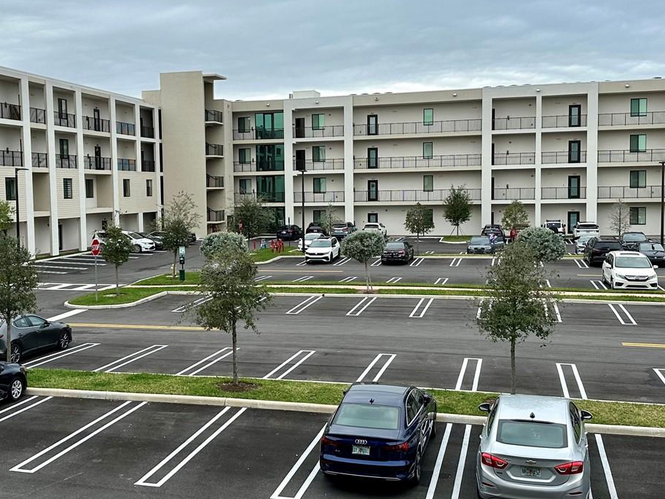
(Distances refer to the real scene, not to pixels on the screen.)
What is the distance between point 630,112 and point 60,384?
57.4 m

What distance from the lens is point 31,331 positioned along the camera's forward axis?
22.2 m

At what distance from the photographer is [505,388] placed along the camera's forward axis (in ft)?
60.6

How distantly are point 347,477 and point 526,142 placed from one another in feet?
189

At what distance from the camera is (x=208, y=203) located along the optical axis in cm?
7066

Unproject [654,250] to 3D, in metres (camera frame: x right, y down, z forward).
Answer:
(18.72, 0.05, 45.95)

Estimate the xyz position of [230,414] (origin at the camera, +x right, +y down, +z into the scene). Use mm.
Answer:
(-2159, 3453, 15893)

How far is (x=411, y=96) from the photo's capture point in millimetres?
67236

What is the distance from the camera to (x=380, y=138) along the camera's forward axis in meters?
68.2

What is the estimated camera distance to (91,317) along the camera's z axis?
29.9 m

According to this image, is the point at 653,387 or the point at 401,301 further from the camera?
the point at 401,301

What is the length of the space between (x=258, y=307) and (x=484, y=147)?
50.6m

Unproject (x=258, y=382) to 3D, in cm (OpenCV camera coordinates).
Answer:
(-178, 318, 1811)

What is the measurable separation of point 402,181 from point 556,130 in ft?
44.6

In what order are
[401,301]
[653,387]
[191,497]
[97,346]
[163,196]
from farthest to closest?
1. [163,196]
2. [401,301]
3. [97,346]
4. [653,387]
5. [191,497]

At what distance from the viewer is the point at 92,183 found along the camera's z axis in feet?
196

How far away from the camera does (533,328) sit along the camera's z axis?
16.4m

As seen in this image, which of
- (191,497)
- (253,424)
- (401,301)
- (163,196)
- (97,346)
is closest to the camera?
(191,497)

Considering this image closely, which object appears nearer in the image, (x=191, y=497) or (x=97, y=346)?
(x=191, y=497)

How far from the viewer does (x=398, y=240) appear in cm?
4909

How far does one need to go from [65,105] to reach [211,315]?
45.2 meters

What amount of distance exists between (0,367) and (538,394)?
12.4 metres
